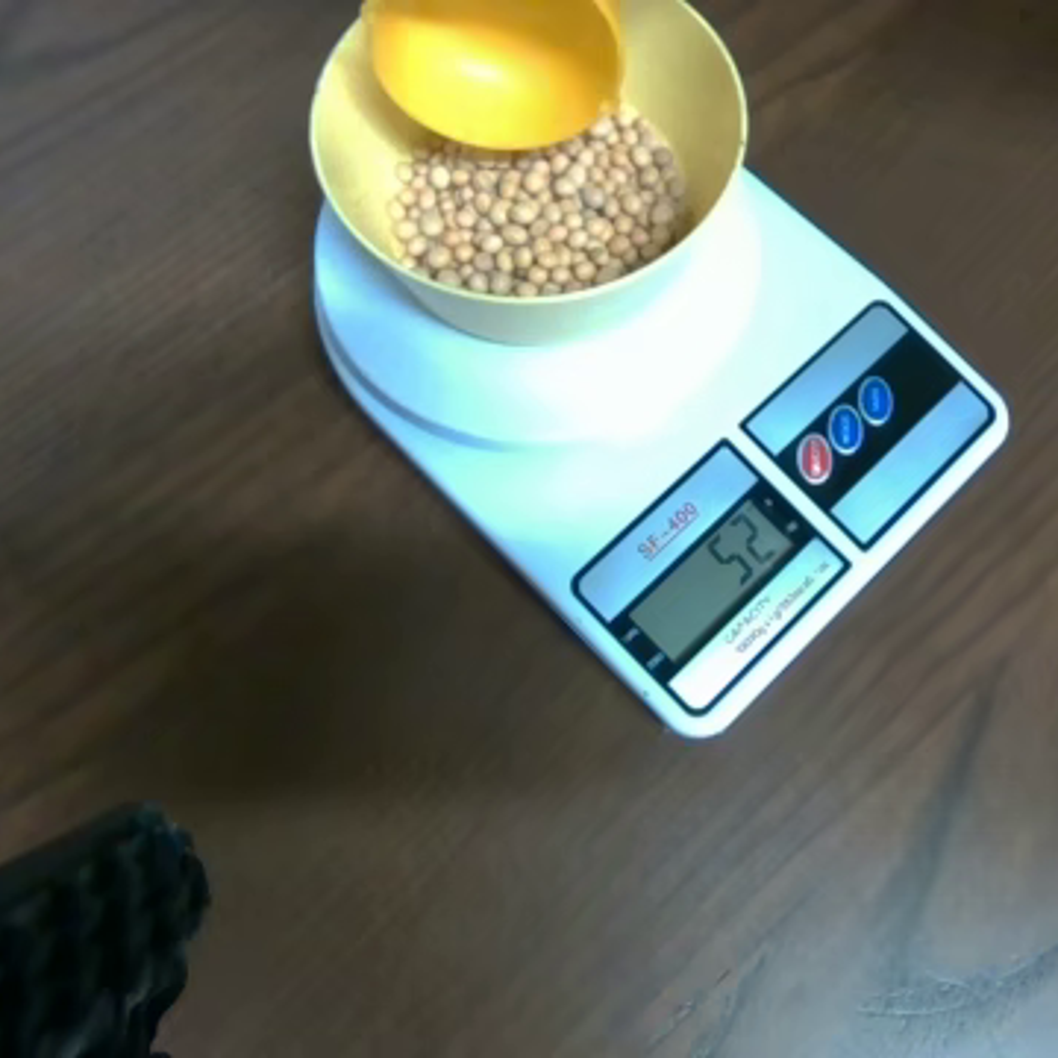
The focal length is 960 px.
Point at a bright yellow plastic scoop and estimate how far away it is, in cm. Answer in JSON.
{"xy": [498, 69], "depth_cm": 26.5}
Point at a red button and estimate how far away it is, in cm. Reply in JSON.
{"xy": [815, 454], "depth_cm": 29.8}
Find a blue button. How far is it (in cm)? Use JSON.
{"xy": [874, 395], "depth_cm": 30.4}
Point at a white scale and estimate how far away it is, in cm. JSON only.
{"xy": [697, 459], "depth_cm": 29.4}
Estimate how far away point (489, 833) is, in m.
0.277
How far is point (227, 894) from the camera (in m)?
0.269
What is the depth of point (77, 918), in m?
0.076
